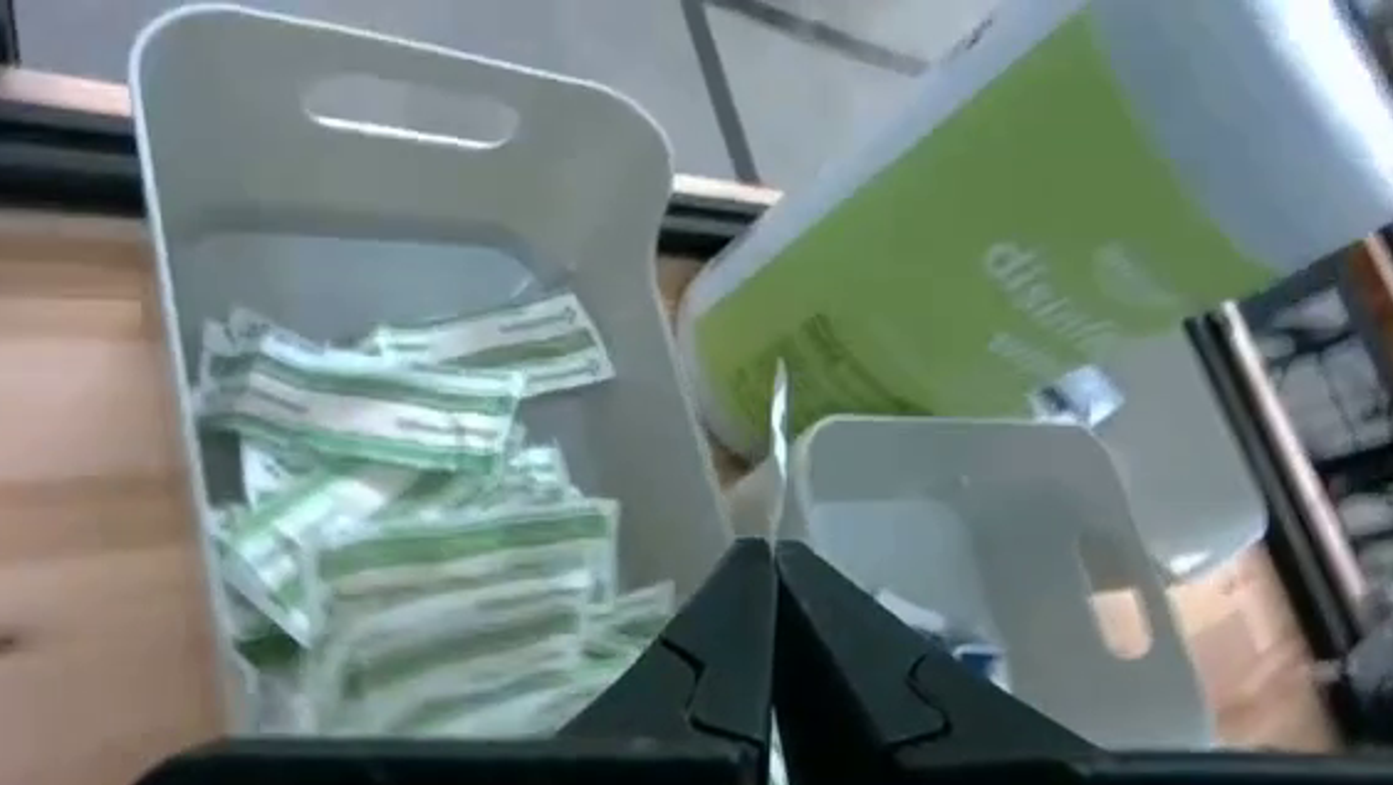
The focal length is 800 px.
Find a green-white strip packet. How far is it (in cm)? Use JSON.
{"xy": [335, 404], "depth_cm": 21.6}
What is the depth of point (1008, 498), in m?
0.37
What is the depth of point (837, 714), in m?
0.07
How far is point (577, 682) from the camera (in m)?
0.21
